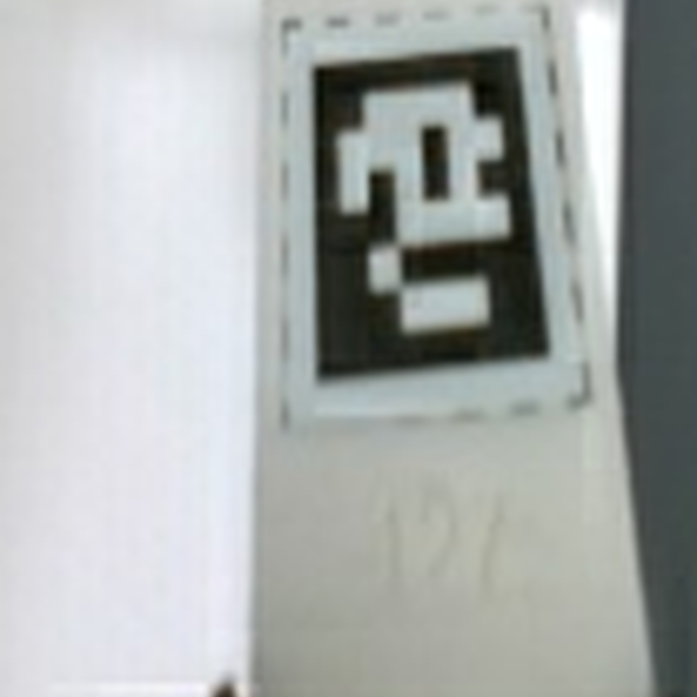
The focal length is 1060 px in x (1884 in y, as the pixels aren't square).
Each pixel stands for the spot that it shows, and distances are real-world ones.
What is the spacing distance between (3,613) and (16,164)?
0.06 meters

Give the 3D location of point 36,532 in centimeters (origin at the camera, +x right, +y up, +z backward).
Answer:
(-7.0, -2.3, -24.1)

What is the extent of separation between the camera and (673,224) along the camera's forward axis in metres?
0.26

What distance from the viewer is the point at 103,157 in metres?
0.24

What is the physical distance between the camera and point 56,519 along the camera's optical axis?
0.791 ft

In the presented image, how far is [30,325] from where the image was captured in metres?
0.24

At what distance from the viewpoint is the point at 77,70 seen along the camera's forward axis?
23.4 centimetres

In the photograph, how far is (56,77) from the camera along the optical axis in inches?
9.20

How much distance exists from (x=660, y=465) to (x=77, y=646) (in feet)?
0.46

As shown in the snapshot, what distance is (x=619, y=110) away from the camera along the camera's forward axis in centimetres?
25.4

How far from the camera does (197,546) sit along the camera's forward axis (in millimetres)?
247

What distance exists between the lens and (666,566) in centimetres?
26.5

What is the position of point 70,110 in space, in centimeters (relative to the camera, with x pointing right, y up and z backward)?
(-6.1, 3.0, -23.5)

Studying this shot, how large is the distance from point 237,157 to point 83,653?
7.2 cm

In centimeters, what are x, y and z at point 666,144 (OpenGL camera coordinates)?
(7.8, 2.8, -25.7)

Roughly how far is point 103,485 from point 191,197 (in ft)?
0.14
